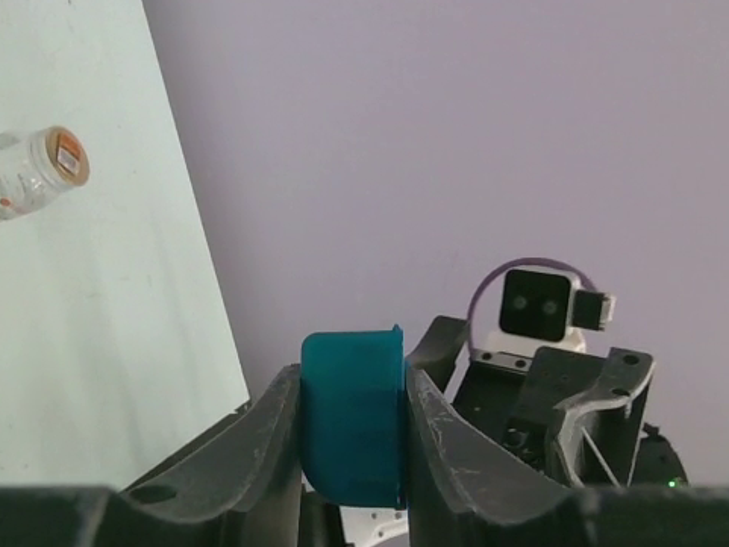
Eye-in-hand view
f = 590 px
**Any idea how far the surface at (482, 26) is from the surface at (246, 15)?
[A] 0.153 meters
[B] 0.316 meters**
B

**Distance of the surface at (294, 46) from camera < 1 meter?
[A] No
[B] Yes**
B

**The surface at (482, 26) is how far from the camera?
[A] 0.780 meters
[B] 1.456 meters
[C] 0.418 meters
[D] 0.224 meters**
A

**Give me the depth of the surface at (246, 15).
[A] 0.811 meters
[B] 0.566 meters**
A

**Which has the larger depth value, the surface at (291, 262) or the surface at (128, 185)?
[A] the surface at (291, 262)
[B] the surface at (128, 185)**
A

**What's the camera's distance to the surface at (241, 453)?
[A] 0.098 meters
[B] 0.027 meters
[C] 0.189 meters
[D] 0.051 meters**
A

